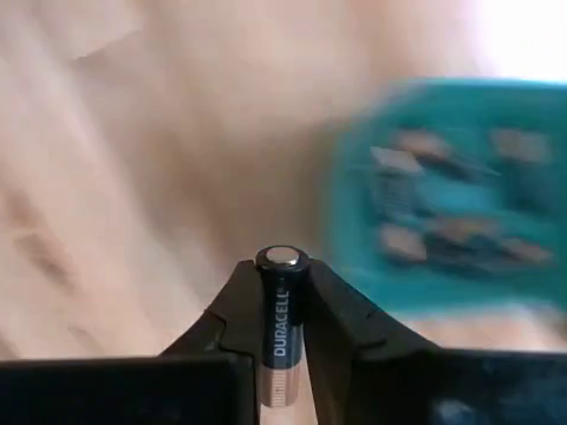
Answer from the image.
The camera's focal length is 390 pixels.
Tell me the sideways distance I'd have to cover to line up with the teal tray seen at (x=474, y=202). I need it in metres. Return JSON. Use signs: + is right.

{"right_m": 0.116}

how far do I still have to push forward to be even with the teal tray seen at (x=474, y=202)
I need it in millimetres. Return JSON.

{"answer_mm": 107}

